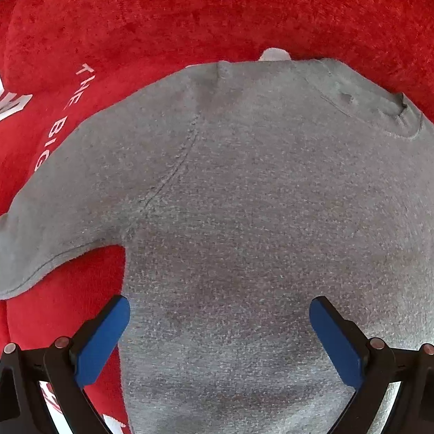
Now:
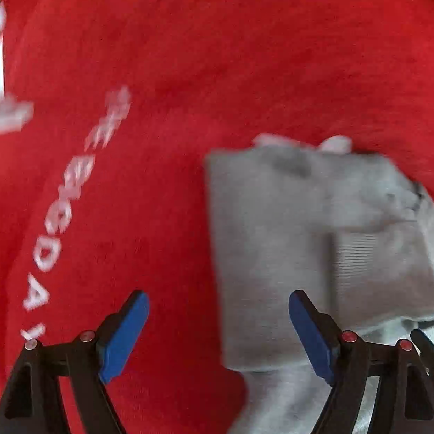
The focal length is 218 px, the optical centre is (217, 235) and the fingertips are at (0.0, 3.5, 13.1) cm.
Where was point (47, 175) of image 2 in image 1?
[40, 139]
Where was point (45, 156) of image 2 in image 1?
[39, 127]
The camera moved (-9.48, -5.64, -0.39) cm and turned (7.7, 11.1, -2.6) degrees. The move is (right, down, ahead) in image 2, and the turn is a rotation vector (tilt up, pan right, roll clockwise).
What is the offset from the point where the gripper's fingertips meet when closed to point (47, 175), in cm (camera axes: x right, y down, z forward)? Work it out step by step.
Same point in image 1: (40, 139)
Lens distortion: too large to triangulate
Depth by eye ~ 16.7 cm
Right of the camera ~ -17.5 cm
Down from the camera ~ -6.2 cm
From the fingertips = (right, down, depth) - fingertips = (-17.5, -6.2, 16.7) - (0.0, 3.5, 13.1) = (-17.5, -9.7, 3.6) cm
Would the fingertips close on that exact spot? no
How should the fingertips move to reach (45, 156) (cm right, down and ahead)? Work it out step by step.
Same point in image 1: (39, 127)
Lens distortion: too large to triangulate
Depth by eye ~ 17.0 cm
Right of the camera ~ -18.7 cm
Down from the camera ~ -8.7 cm
From the fingertips = (right, down, depth) - fingertips = (-18.7, -8.7, 17.0) - (0.0, 3.5, 13.1) = (-18.7, -12.2, 3.9) cm
Would the fingertips close on that exact spot? no
